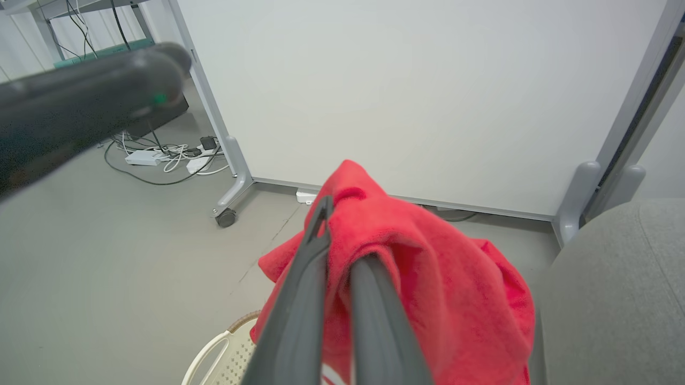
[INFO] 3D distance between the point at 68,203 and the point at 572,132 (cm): 179
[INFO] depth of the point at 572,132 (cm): 50
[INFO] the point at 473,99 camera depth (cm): 53
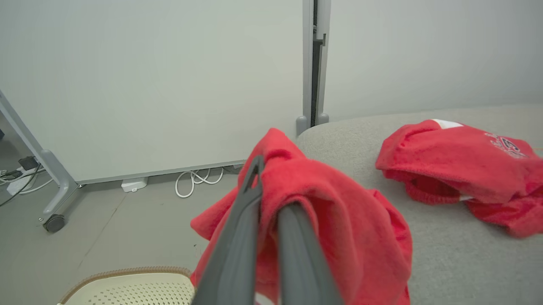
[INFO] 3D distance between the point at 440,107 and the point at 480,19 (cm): 30
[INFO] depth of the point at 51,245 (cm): 66
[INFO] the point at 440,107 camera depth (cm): 76
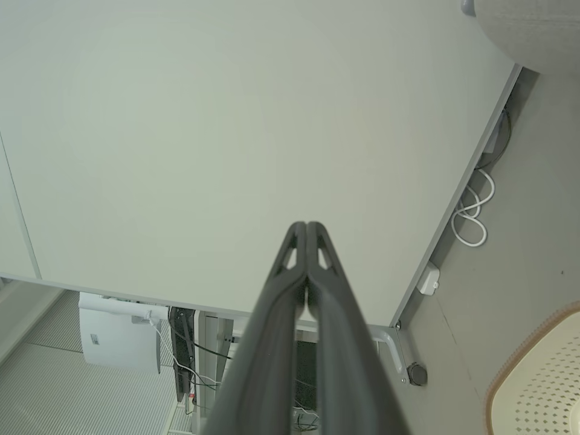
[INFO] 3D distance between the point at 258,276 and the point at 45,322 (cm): 245
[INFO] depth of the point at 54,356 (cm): 226
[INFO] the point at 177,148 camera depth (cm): 72
